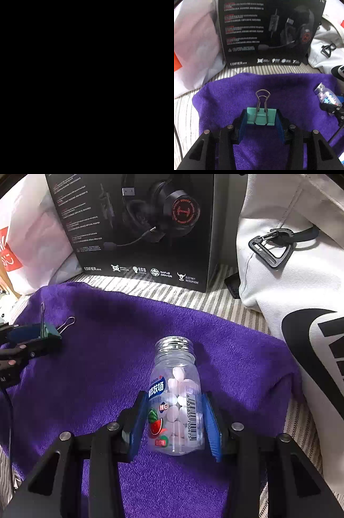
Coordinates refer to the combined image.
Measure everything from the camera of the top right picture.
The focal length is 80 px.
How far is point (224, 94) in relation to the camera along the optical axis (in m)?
0.12

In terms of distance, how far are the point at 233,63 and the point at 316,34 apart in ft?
0.78

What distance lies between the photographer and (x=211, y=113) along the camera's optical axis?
10.3 cm

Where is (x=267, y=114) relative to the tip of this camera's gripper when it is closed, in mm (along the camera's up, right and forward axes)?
(3, 9, -21)

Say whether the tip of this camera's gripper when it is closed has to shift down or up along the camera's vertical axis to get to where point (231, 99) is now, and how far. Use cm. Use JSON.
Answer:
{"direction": "up", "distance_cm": 2.1}

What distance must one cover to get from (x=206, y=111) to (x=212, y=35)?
0.418 ft

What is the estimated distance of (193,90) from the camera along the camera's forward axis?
150 mm

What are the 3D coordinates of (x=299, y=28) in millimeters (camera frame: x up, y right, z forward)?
(123, 85, 123)

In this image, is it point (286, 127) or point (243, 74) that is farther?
point (243, 74)

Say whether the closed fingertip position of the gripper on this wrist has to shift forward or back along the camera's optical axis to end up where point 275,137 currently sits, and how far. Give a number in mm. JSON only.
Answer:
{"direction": "back", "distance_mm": 19}

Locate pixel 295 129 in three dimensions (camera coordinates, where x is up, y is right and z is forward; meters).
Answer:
(-0.043, 0.035, 0.063)

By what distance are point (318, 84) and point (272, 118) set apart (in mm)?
156

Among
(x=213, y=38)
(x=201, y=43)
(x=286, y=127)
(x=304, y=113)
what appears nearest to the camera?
(x=286, y=127)

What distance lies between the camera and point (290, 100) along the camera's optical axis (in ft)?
0.49

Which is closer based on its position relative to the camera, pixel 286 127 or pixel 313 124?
pixel 286 127

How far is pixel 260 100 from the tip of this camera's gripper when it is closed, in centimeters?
2.0

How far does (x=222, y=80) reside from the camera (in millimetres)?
126

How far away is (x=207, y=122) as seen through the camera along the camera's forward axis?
0.09 metres

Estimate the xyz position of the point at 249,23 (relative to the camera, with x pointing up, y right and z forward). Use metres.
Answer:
(0.110, -0.017, 0.110)

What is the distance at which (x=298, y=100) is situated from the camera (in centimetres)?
14.9

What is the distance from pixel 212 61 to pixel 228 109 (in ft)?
0.34

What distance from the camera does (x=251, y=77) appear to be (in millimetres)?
134

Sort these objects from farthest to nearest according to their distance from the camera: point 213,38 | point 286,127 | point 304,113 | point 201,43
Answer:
point 304,113 > point 213,38 > point 201,43 > point 286,127

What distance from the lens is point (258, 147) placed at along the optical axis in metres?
0.10

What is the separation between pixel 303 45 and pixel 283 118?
0.18 metres

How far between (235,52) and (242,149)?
7.18 inches

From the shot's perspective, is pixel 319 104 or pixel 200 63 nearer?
pixel 200 63
